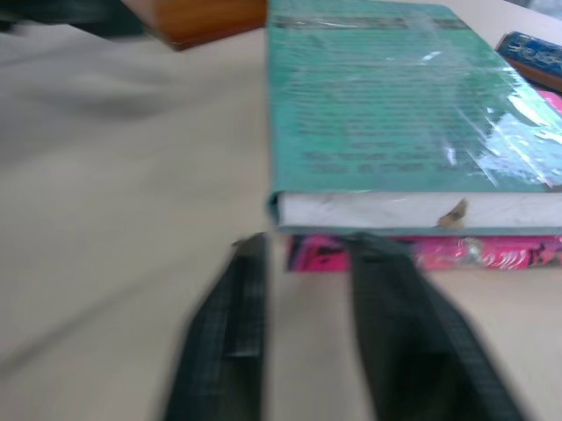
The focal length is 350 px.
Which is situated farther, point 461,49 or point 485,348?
point 461,49

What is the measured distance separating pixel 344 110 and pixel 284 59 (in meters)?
0.052

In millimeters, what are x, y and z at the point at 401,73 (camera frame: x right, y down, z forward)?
(65, -71, 178)

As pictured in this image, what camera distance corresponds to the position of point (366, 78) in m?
0.173

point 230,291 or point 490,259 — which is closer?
point 230,291

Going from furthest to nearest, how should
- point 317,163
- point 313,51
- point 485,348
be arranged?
point 313,51 → point 317,163 → point 485,348

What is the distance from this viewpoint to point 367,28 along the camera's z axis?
8.29 inches

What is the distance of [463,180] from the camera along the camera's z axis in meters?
0.130

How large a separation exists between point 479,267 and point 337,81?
0.363 feet

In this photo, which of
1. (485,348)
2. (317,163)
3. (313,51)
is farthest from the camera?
(313,51)

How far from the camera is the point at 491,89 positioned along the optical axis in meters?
0.173

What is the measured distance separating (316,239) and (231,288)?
0.064 metres

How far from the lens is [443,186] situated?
127 mm

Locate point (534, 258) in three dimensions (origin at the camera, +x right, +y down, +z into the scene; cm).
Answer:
(11.5, 2.2, 15.1)

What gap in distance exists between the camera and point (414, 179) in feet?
0.422

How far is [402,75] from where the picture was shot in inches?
6.96

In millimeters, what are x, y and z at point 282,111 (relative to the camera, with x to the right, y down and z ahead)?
(3, -43, 152)

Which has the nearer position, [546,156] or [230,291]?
[230,291]

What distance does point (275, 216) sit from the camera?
0.127m

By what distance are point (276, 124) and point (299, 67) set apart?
49 millimetres

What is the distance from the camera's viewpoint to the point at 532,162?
0.138 metres

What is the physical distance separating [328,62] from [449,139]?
76 millimetres

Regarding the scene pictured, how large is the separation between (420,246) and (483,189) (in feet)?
0.102
